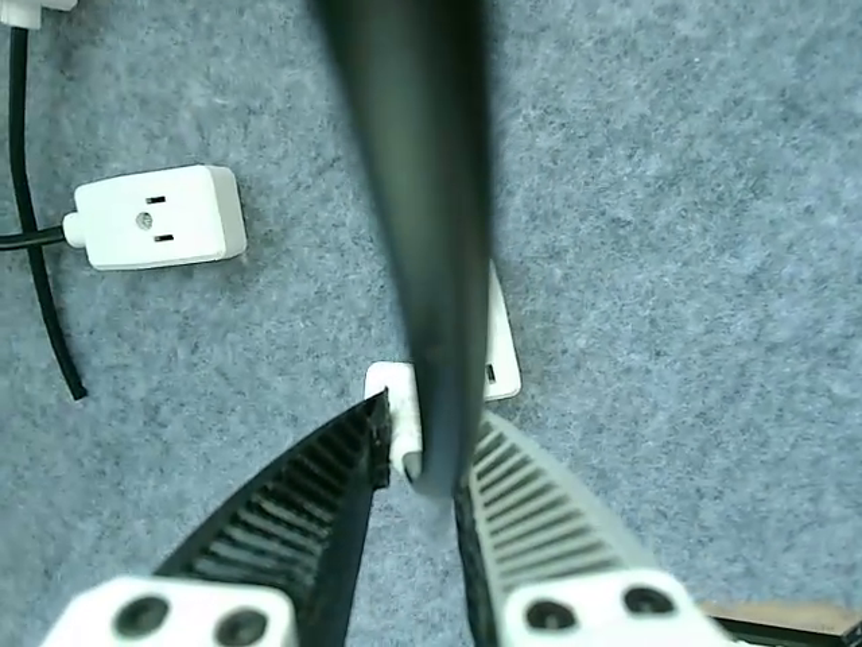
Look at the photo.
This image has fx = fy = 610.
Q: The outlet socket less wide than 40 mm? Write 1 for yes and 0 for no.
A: 1
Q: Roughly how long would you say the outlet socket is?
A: It's about 56 mm long.
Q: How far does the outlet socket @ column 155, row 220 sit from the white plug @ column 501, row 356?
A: I get 117 mm.
